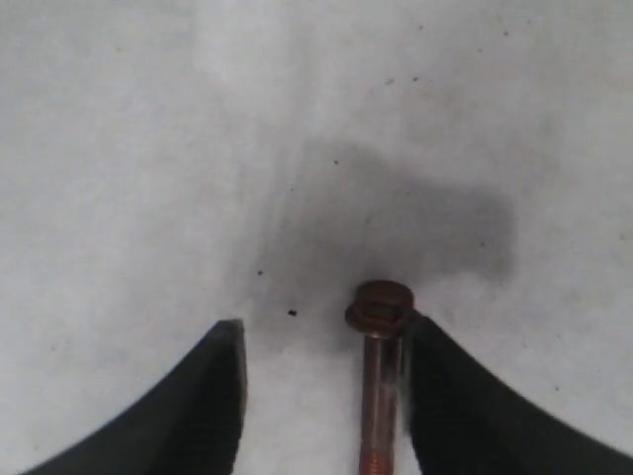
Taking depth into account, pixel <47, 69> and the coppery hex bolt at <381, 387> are 12.3cm apart.
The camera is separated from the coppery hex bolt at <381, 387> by 13.7cm.
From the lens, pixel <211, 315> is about 14.0cm away.
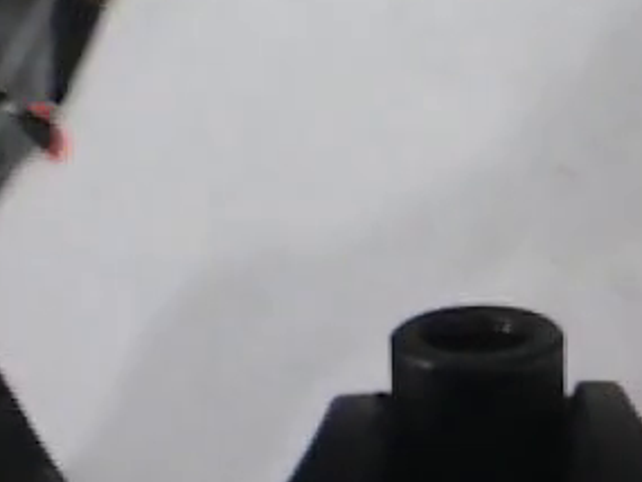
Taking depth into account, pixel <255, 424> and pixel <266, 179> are 8.7cm apart.
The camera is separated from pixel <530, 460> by 10.4cm.
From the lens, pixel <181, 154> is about 44.5cm away.
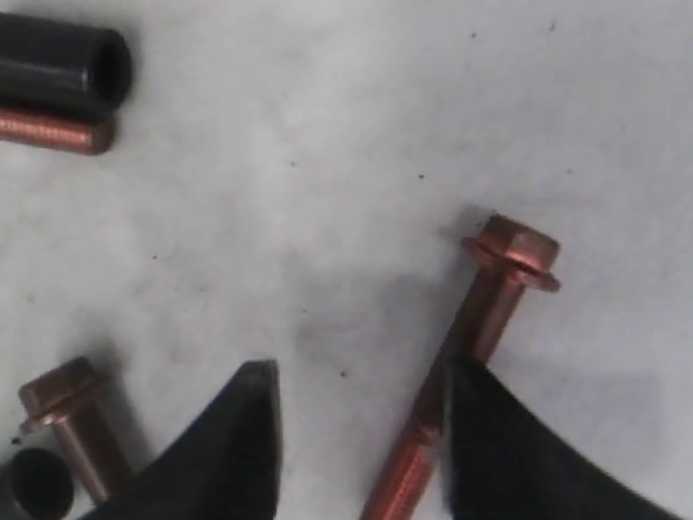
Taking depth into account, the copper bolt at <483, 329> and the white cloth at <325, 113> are 5.9cm apart.
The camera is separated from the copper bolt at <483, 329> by 13.2cm.
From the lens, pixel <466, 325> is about 13.4cm away.
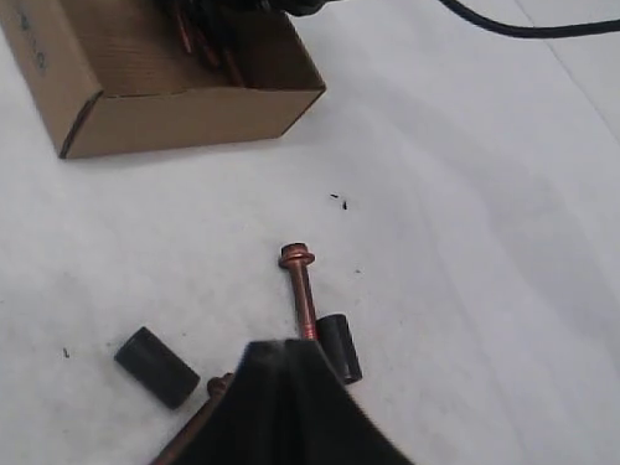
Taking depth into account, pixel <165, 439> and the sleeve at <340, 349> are 10.2cm apart.
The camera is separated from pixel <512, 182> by 54.3cm.
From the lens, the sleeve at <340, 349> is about 31.8cm away.
